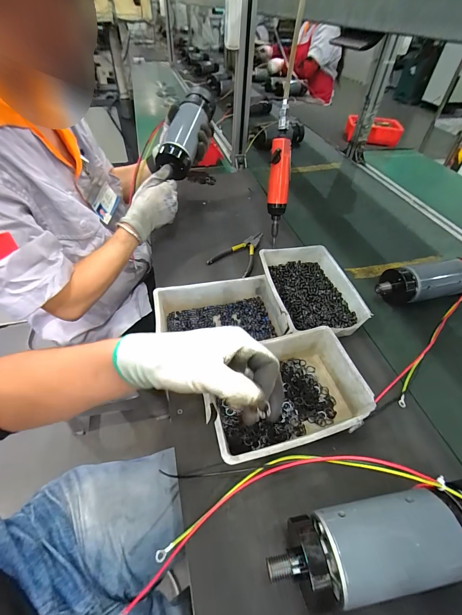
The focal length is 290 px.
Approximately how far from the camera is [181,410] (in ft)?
1.31

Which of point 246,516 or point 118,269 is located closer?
point 246,516

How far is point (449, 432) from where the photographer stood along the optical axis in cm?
40.6

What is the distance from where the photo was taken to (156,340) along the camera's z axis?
0.938 ft

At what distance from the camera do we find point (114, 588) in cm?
38.9

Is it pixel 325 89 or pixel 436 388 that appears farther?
pixel 325 89

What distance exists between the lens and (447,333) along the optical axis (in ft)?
1.69

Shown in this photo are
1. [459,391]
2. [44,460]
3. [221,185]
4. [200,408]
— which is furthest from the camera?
[44,460]

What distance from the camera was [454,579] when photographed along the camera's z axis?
0.26 meters

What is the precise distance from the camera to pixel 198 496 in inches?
13.24

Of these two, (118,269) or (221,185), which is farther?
(221,185)

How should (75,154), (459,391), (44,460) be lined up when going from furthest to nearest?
(44,460), (75,154), (459,391)

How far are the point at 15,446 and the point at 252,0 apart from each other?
1.50m

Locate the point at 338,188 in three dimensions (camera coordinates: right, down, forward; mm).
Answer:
(347, -382, 917)

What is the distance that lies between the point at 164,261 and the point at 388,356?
482mm

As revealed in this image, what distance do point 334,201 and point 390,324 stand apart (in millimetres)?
495

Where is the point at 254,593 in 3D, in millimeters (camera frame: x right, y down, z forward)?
(23, 281, 281)

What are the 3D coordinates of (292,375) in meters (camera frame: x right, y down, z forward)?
(0.092, 0.102, 0.428)

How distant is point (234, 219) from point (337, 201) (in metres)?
0.35

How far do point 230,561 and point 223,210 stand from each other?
0.73 m

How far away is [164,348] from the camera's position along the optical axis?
27.6 cm

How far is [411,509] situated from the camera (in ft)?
0.90

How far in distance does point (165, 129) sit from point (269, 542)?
2.506 ft
